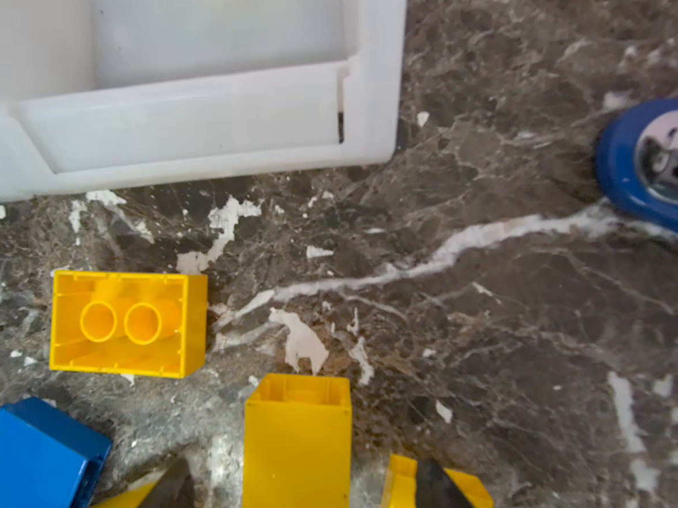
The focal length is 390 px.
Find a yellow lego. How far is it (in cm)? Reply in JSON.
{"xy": [299, 407], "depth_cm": 11.6}
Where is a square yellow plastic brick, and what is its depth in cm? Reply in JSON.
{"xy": [398, 500], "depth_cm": 12.6}
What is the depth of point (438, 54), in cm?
14.3
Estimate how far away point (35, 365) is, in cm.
15.7
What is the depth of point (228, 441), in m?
0.148
